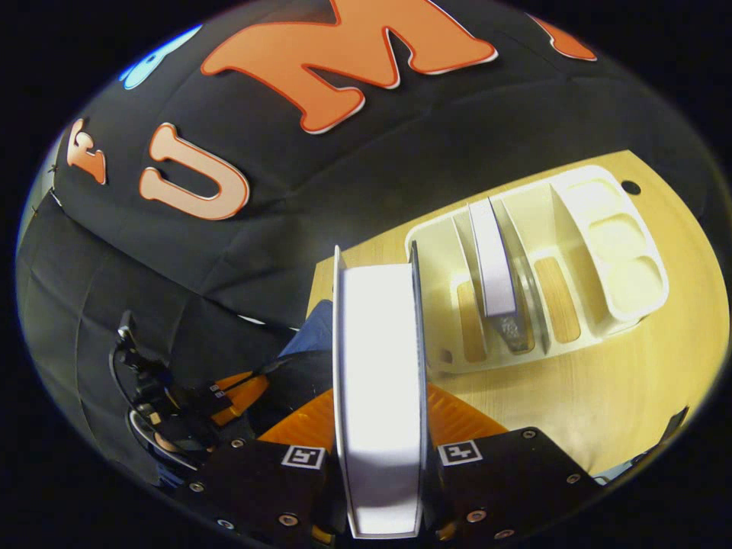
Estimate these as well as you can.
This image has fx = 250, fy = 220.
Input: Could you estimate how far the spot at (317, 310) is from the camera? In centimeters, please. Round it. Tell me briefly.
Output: Estimated at 58 cm.
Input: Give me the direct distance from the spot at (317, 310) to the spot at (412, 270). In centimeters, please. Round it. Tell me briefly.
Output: 49 cm
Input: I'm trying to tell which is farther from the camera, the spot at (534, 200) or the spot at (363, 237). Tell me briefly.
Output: The spot at (363, 237) lies farther out.
